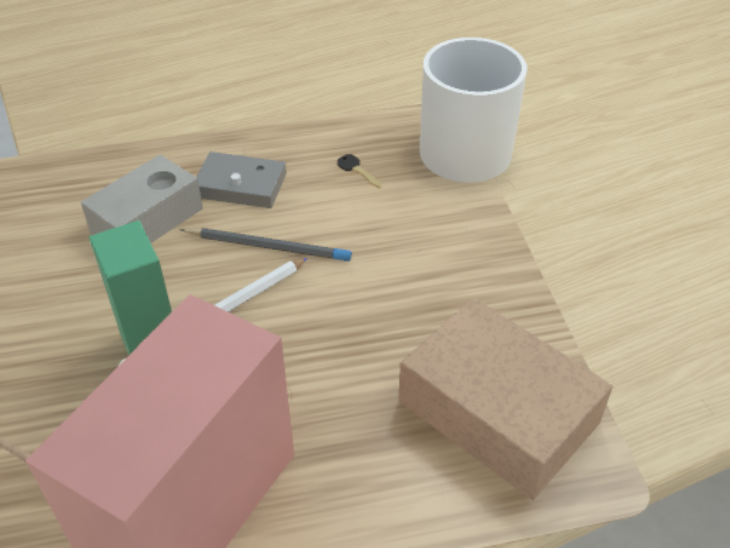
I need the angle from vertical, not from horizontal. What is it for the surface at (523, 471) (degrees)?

0

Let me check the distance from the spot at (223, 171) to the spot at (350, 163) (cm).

10.9

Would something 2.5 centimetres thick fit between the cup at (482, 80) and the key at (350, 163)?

yep

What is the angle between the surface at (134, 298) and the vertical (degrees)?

0

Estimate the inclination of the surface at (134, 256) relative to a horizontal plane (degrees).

0

